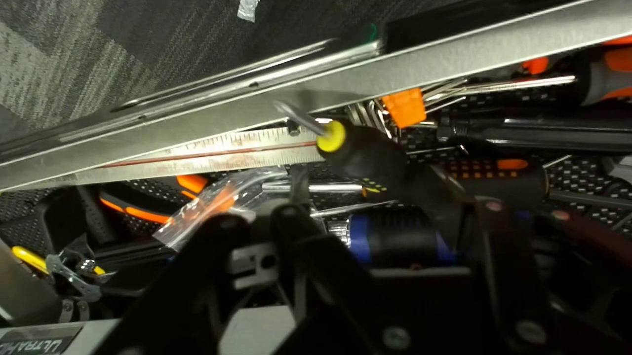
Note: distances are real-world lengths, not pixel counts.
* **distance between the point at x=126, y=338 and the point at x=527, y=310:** 8 centimetres
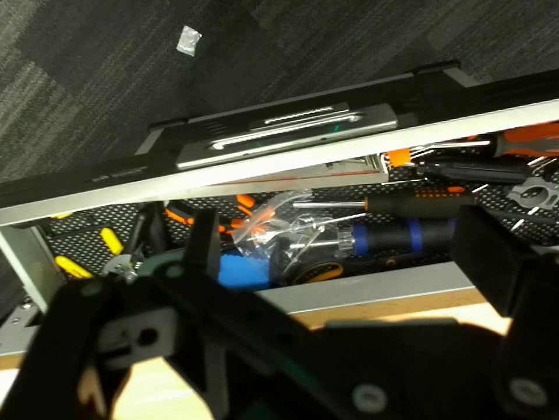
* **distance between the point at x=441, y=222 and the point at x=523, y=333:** 43 centimetres
